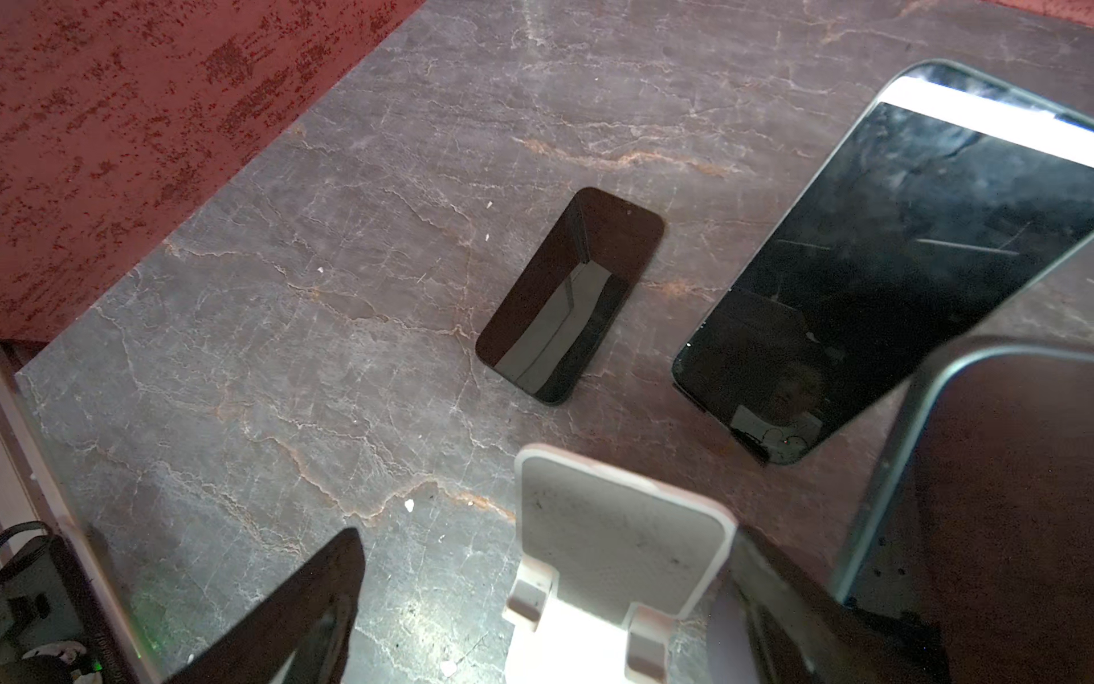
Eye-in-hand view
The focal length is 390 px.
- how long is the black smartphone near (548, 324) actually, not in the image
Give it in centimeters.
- 14.6 cm
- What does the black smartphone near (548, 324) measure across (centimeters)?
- 7.1 cm
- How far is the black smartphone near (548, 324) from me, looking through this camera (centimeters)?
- 25.8 cm
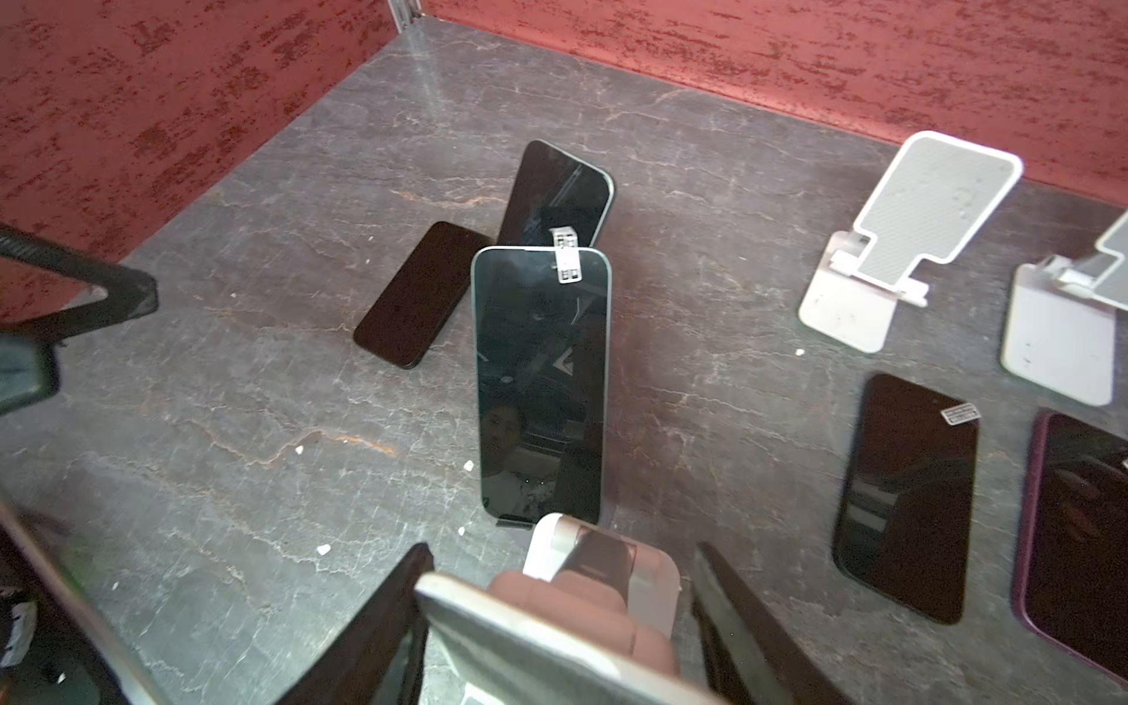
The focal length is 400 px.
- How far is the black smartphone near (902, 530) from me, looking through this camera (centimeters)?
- 26.4 cm
